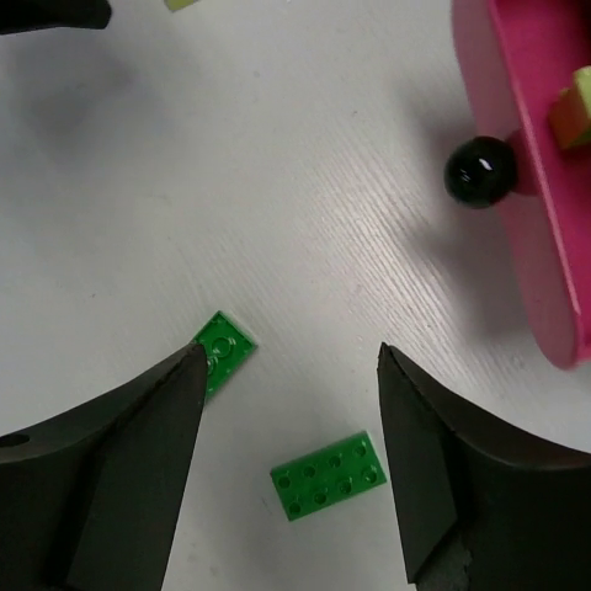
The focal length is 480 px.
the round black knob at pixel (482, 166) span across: 2.8 cm.
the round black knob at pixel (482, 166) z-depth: 19.7 cm.
